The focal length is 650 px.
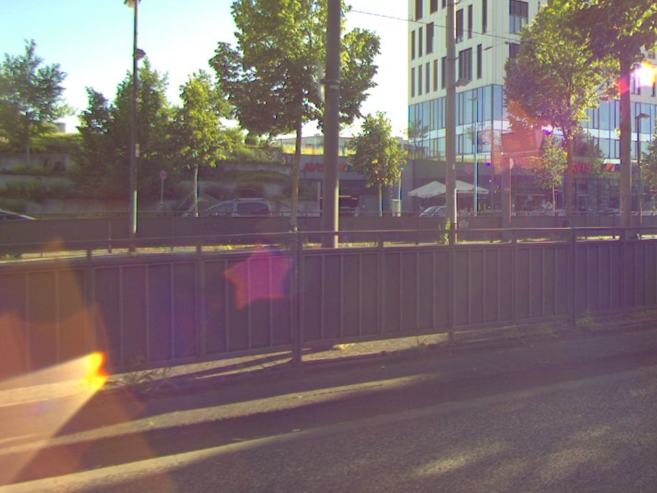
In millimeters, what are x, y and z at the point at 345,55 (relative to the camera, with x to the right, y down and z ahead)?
(419, -4540, 15930)

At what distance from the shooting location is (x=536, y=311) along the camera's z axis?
6.06m

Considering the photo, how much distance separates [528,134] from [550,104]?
2.10 meters

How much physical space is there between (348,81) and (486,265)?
11426 millimetres

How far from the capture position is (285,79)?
16.6 m

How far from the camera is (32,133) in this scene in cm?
4857

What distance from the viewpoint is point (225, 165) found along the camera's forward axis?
169 feet

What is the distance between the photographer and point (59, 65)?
4262cm

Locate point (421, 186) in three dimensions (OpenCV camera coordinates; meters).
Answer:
(7.71, -4.73, 53.05)

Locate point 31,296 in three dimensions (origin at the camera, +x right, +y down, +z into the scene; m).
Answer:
(-1.82, 0.29, 4.41)

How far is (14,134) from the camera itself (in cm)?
4382

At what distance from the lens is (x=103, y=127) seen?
3818 centimetres

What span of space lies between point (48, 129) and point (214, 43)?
124ft

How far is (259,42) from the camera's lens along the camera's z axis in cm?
1558

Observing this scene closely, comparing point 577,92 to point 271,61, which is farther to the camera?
point 577,92

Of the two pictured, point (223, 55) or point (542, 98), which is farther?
point (542, 98)

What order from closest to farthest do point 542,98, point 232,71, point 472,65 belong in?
point 232,71 < point 542,98 < point 472,65

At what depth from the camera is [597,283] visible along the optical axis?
21.0 ft

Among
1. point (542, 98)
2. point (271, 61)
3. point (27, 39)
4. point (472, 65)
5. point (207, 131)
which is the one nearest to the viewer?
point (271, 61)

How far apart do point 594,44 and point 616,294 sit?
292 centimetres

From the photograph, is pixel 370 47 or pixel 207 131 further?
pixel 207 131

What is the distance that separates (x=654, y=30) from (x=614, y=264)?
8.55 ft

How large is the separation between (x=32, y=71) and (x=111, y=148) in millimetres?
7257
